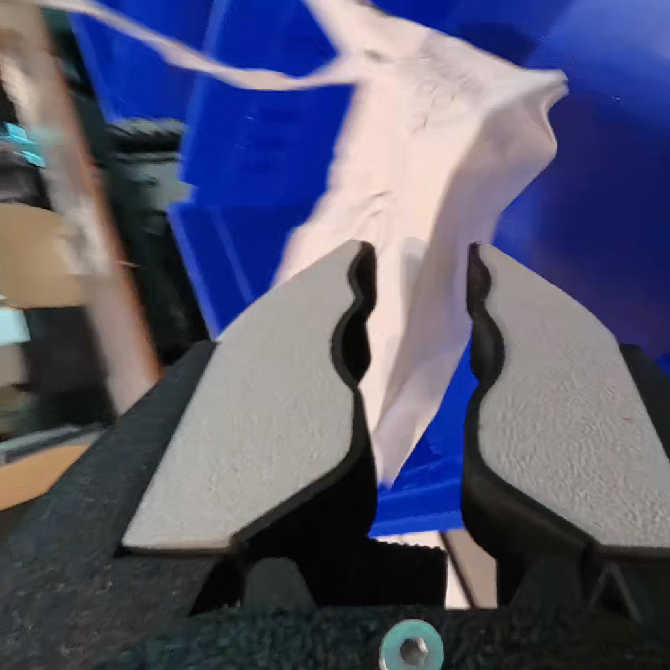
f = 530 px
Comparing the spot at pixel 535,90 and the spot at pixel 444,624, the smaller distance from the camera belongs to the spot at pixel 444,624.
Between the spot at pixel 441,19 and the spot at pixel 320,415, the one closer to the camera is the spot at pixel 320,415.
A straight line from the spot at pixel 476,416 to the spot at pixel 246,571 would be 3.6 cm long.
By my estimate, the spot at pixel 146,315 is 174.1 cm from the camera.
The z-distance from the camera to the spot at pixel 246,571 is 6.7 cm.
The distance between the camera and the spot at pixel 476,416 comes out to 7.7 cm.
